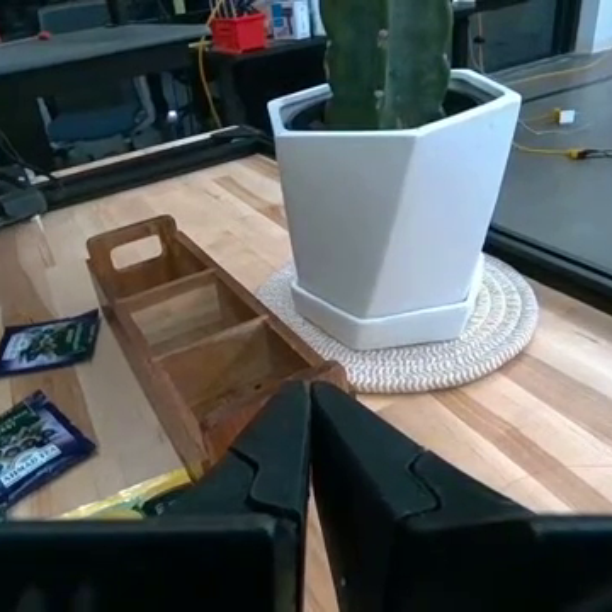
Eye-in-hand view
- left or right of the gripper, the wooden tray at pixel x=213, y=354?
- Left.
- How far ahead along the tool axis is the wooden tray from the TCP, in metres? No need to be exact.
- ~0.18 m.
